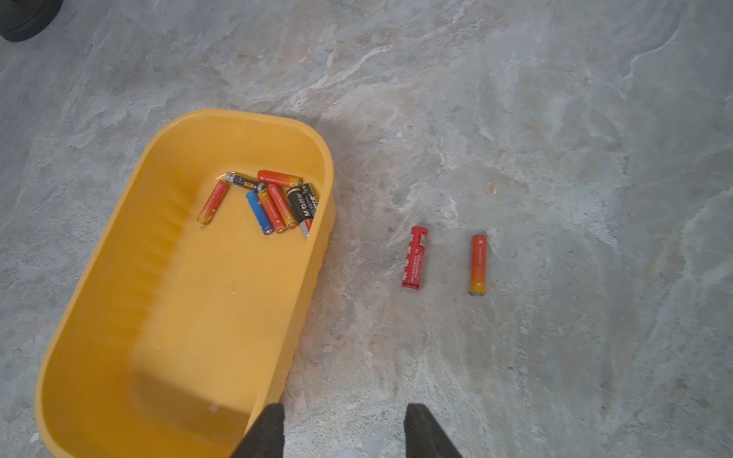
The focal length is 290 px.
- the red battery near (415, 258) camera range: 9.1 inches.
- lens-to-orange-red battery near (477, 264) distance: 9.0 inches.
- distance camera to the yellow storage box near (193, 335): 9.4 inches.
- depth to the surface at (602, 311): 8.5 inches.
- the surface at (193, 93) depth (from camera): 13.6 inches.
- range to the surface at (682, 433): 7.4 inches.
